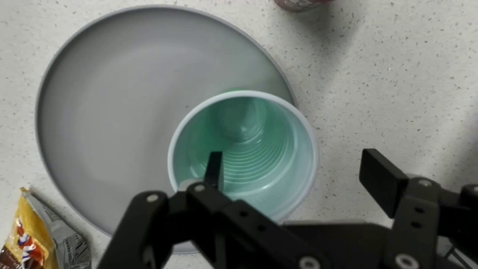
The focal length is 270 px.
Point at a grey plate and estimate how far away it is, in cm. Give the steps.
Location: (157, 57)
Opposite edges: (48, 170), (237, 28)
Span in pixels = sqrt((237 - 48)**2 + (170 - 28)**2) = 236 px
Actual span ~ 24.1 cm
Depth = focal length * actual span / span in pixels = 270 * 24.1 / 236 = 27.6 cm
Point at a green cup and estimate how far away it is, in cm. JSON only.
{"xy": [244, 123], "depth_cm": 27.4}
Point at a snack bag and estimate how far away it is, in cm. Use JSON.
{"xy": [43, 246], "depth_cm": 27.9}
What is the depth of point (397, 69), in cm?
26.9
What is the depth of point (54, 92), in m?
0.26
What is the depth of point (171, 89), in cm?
27.0
